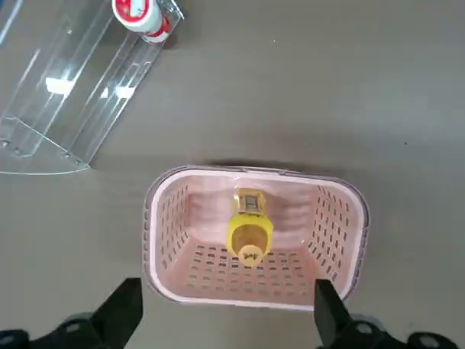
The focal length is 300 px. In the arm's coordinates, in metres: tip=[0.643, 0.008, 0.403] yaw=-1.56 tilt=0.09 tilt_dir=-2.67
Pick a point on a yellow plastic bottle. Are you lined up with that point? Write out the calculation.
Yellow plastic bottle: at (250, 233)
Where the gripper would land: (236, 170)
Error right in the picture ≈ 0.018 m
Error up in the picture ≈ -0.051 m
Picture right, in the arm's axes = (cos(yaw), sin(yaw)) = (cos(-1.56), sin(-1.56)) = (0.011, -1.000)
Picture up, in the arm's axes = (-sin(yaw), cos(yaw)) = (1.000, 0.011)
Move = error right × picture right + error up × picture up = 0.018 × (0.011, -1.000) + (-0.051) × (1.000, 0.011) = (-0.051, -0.019) m
Target = tip + move = (0.643, 0.008) + (-0.051, -0.019) = (0.592, -0.011) m
Length of the move = √((-0.051)² + (-0.019)²) = 0.054 m
Lined up (within 0.02 m)? 0.054 ≥ 0.02, so no
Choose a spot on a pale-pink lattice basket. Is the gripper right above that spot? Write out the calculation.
Pale-pink lattice basket: at (256, 300)
Where the gripper would land: (236, 170)
Error right in the picture ≈ 0.029 m
Error up in the picture ≈ -0.168 m
Picture right, in the arm's axes = (cos(yaw), sin(yaw)) = (cos(-1.56), sin(-1.56)) = (0.011, -1.000)
Picture up, in the arm's axes = (-sin(yaw), cos(yaw)) = (1.000, 0.011)
Move = error right × picture right + error up × picture up = 0.029 × (0.011, -1.000) + (-0.168) × (1.000, 0.011) = (-0.168, -0.031) m
Target = tip + move = (0.643, 0.008) + (-0.168, -0.031) = (0.475, -0.023) m
Length of the move = √((-0.168)² + (-0.031)²) = 0.171 m
Lined up (within 0.02 m)? 0.171 ≥ 0.02, so no
